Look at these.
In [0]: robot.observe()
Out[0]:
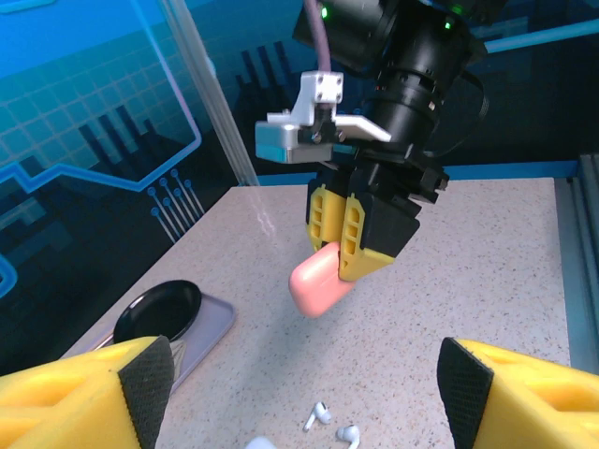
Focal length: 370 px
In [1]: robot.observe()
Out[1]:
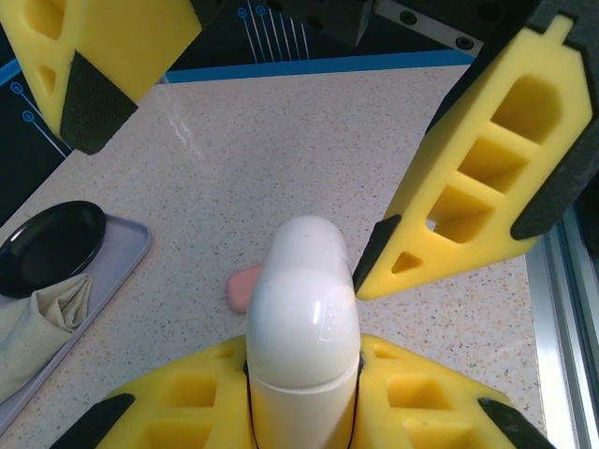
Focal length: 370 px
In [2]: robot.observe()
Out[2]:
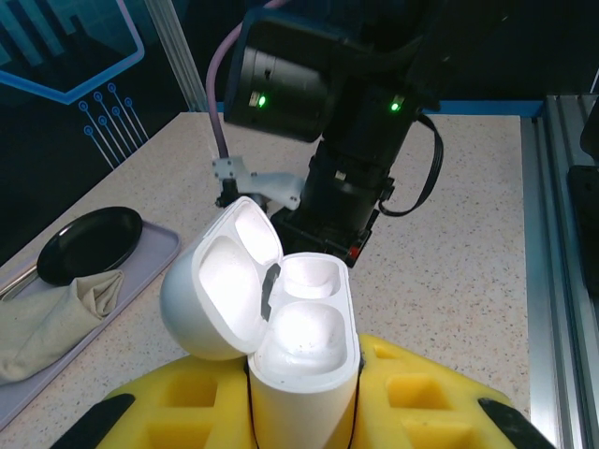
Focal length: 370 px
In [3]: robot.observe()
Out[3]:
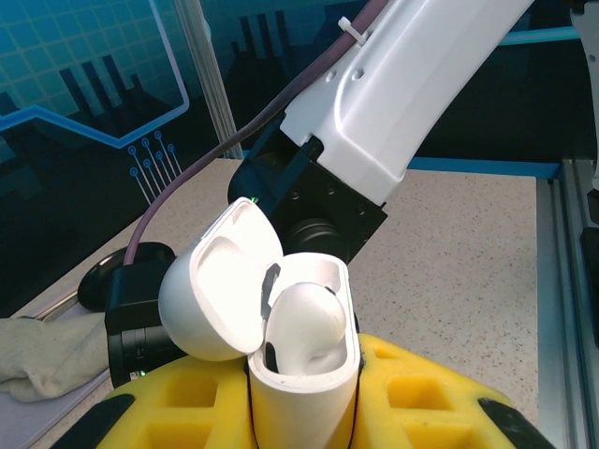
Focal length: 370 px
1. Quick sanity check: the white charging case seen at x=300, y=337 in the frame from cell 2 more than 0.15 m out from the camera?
nope
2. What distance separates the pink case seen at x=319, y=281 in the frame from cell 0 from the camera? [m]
About 0.263 m from the camera.
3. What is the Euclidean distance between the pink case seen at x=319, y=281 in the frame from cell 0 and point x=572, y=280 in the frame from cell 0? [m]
They're about 0.370 m apart.
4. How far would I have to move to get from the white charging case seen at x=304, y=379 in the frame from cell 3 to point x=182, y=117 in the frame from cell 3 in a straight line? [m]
Around 0.848 m.
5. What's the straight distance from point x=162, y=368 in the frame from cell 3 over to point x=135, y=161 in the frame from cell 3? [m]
Looks like 0.747 m.
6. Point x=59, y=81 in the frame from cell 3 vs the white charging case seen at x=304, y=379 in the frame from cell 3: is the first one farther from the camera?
yep
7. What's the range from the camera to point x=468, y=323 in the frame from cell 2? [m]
Looks like 0.345 m.
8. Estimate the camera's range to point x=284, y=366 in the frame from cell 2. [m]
Depth: 0.065 m.
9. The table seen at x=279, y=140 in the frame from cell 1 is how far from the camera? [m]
Its depth is about 0.535 m.
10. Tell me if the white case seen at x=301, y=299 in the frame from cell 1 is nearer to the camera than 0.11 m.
yep
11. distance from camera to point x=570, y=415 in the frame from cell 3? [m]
Looks like 0.320 m.
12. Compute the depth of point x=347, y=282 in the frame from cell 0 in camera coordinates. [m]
Depth: 0.278 m.
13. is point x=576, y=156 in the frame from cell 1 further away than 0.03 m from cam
yep
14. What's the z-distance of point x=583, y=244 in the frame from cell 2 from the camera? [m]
The camera is 0.378 m from point x=583, y=244 in the frame from cell 2.
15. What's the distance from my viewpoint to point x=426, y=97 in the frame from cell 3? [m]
Looks like 0.172 m.
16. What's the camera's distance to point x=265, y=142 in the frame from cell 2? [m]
Around 0.675 m.
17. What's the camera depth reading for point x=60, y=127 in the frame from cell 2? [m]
The camera is 0.615 m from point x=60, y=127 in the frame from cell 2.
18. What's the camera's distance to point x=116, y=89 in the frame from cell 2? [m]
0.701 m or so.
